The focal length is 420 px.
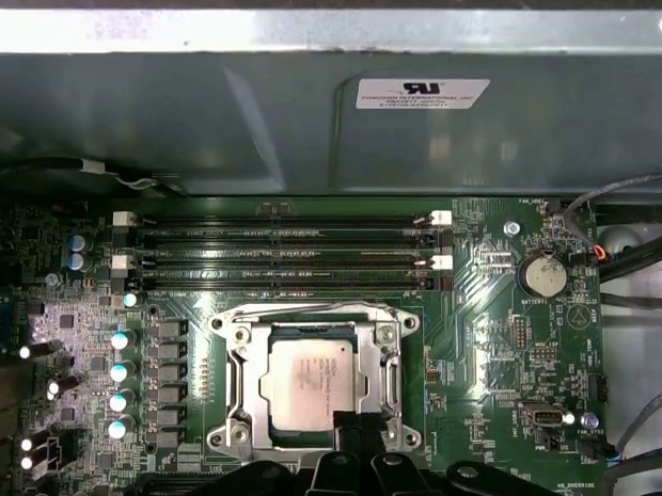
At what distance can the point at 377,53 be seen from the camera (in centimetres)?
6.4

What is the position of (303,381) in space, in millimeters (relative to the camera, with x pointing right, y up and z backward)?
(-13, -63, -197)

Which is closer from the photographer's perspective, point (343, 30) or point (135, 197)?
point (343, 30)

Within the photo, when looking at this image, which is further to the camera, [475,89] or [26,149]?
[26,149]

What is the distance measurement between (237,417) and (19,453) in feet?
0.351

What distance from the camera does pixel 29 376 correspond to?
20.0 cm

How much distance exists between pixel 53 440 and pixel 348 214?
175 millimetres

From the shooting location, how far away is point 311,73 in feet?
0.302

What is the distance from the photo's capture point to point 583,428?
20.5cm

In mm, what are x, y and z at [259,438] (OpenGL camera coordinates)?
(-33, -90, -196)

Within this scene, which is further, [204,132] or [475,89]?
[204,132]

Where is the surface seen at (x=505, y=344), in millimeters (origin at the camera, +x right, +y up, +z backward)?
(86, -47, -208)

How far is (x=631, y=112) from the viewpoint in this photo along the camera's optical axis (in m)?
0.113

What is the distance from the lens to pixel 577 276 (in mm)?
212

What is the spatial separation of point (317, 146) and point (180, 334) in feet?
0.385

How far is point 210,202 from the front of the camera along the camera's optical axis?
211 millimetres

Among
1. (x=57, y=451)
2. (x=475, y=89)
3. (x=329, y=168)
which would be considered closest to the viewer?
(x=475, y=89)

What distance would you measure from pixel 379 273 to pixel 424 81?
0.401 ft

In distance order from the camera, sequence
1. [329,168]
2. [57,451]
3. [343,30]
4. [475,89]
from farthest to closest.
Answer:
[57,451] → [329,168] → [475,89] → [343,30]

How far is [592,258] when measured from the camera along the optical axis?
0.197 metres

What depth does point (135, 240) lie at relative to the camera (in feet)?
0.647

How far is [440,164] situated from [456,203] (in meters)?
0.053

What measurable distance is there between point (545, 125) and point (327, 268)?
11.5cm
